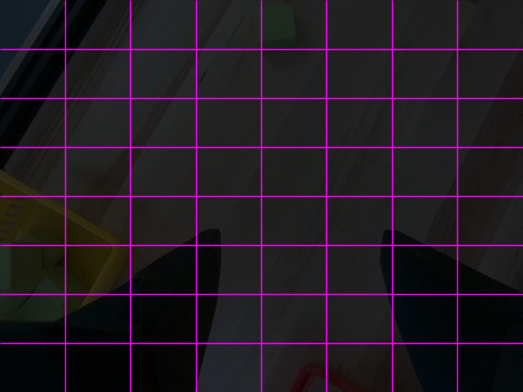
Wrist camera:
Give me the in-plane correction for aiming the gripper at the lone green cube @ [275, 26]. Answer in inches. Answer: 0.4 in to the left; 2.7 in up
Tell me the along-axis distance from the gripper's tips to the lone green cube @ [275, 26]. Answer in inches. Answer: 8.9 in
